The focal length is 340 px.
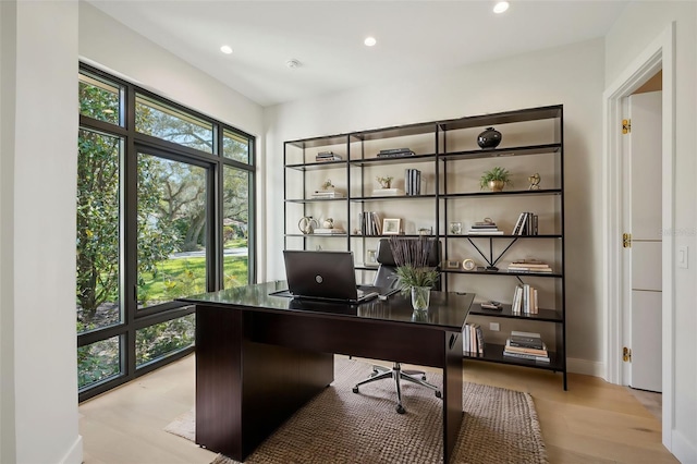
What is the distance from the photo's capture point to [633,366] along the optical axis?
104 inches

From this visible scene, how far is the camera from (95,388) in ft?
8.27

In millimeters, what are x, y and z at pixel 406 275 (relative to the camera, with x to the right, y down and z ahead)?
(299, 221, 1735)

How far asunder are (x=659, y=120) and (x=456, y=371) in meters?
2.47

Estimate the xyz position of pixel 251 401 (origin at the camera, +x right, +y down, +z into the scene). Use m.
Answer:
(-0.54, 0.94, 1.87)

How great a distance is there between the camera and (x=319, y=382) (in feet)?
8.29

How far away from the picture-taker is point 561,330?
2912mm

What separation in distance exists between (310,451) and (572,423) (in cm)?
167

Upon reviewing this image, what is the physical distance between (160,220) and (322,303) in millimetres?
2098

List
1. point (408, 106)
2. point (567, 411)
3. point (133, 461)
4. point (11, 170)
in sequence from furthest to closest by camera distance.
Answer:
1. point (408, 106)
2. point (567, 411)
3. point (133, 461)
4. point (11, 170)

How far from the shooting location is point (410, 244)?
1.89 meters

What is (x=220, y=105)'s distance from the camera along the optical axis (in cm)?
370

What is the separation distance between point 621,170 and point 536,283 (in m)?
1.14

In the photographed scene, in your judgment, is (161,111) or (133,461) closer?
(133,461)

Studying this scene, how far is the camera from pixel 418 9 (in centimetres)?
247

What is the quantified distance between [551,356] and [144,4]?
13.8 ft

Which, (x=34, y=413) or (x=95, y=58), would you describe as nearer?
(x=34, y=413)

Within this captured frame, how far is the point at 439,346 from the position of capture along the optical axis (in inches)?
64.8

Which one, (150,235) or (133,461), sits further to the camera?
(150,235)

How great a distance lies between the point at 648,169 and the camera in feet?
8.50

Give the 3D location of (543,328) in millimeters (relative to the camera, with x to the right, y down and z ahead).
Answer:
(1787, 881, 3086)

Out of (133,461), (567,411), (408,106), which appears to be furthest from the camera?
(408,106)

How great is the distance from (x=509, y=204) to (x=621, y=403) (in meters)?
1.73
